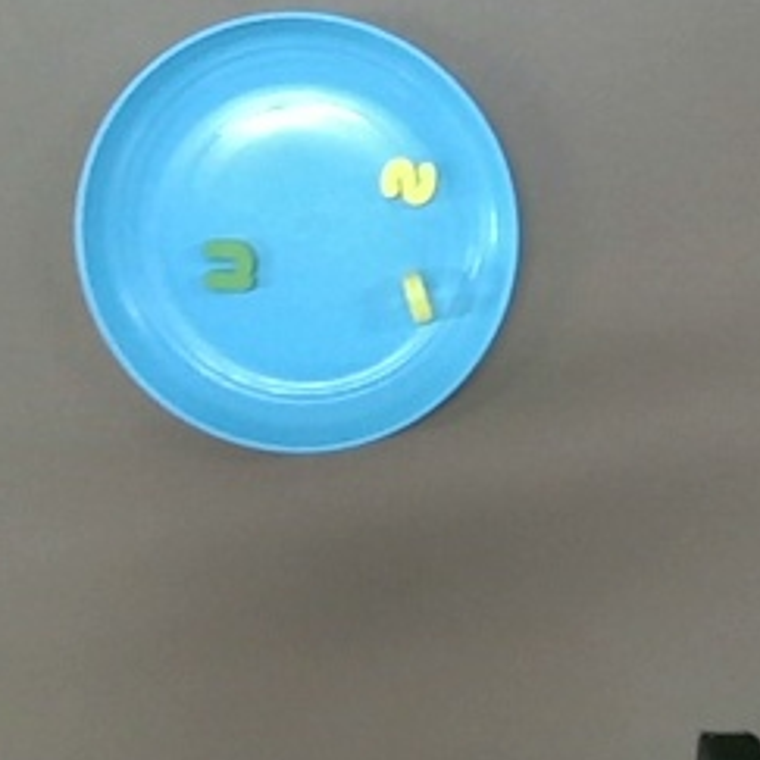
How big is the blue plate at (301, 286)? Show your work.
Real span ≈ 19.7 cm
Edge pixels: (76, 233), (517, 233)
Span in the image = 517 − 76 = 441 px
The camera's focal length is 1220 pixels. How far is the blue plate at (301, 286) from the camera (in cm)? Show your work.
Depth = focal length × real span ÷ span in the image = 1220 × 19.7 ÷ 441 = 54.5 cm
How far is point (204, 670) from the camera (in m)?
0.59
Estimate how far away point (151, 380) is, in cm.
55.1
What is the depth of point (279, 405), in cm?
56.2
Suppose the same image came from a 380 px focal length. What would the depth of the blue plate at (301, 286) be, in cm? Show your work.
Depth = focal length × real span ÷ span in the image = 380 × 19.7 ÷ 441 = 17.0 cm
